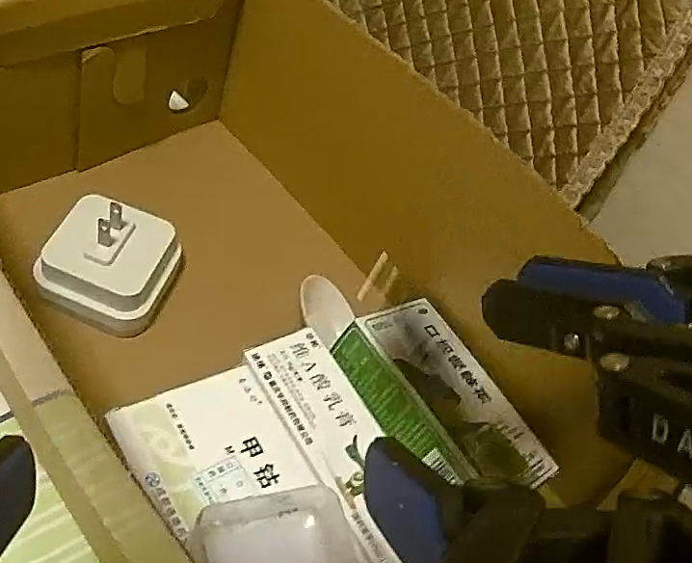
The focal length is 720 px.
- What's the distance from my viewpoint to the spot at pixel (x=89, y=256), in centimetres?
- roughly 33.2 cm
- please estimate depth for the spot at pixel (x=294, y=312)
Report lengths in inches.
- roughly 15.4 in
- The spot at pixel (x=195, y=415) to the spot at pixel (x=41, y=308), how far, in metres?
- roughly 0.105 m
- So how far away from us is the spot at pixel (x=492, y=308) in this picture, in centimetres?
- roughly 22.6 cm
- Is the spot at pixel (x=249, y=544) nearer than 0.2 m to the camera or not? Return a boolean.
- false
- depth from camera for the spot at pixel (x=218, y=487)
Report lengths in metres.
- roughly 0.286 m
